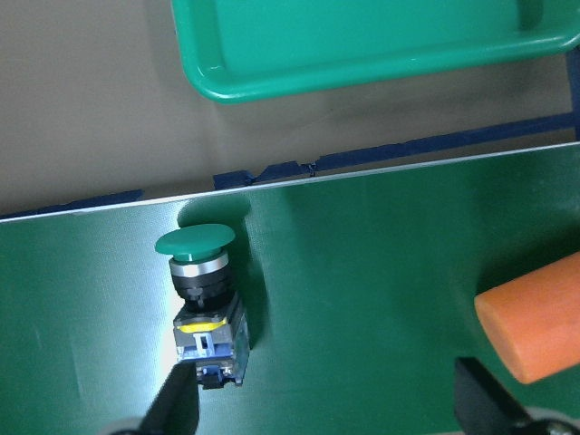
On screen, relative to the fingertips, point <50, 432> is lower.
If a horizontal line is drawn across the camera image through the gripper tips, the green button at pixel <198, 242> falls above it.
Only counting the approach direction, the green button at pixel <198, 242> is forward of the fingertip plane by 5.0 centimeters.
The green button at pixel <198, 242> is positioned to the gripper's left.
